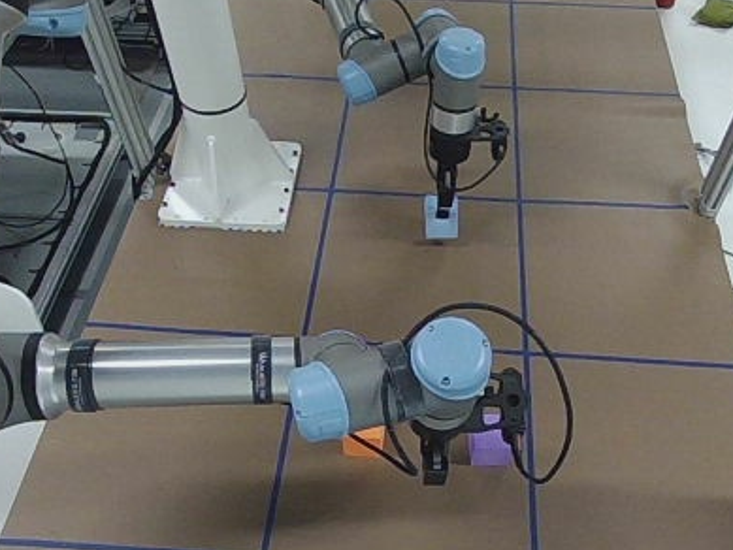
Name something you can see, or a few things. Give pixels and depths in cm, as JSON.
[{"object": "green bean bag", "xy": [716, 10], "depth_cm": 203.8}]
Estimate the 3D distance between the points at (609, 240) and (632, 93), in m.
0.52
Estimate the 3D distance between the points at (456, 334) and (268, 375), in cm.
22.7
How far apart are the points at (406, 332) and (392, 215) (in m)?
0.31
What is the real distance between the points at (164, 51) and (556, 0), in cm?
122.7
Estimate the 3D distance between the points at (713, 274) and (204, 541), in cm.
104.3
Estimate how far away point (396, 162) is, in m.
1.52
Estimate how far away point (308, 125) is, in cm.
161.1
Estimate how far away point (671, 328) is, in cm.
126.6
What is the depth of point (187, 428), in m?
1.15
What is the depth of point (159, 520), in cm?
105.4
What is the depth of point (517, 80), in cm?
171.4
